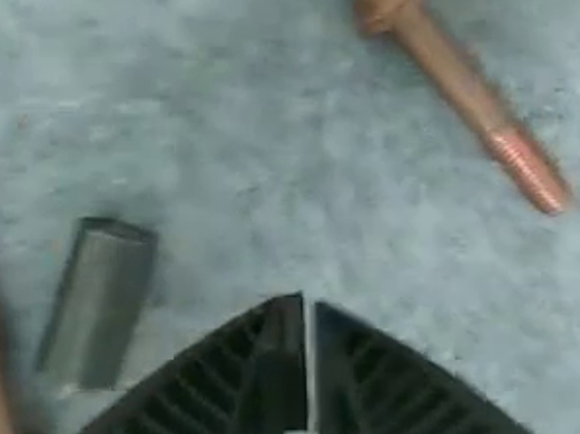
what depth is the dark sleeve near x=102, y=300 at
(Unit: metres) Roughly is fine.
It's about 0.19 metres away.

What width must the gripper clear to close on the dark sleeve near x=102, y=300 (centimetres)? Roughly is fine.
About 2 centimetres, judging by the image.

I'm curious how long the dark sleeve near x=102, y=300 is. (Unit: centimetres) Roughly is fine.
Probably 4 centimetres.

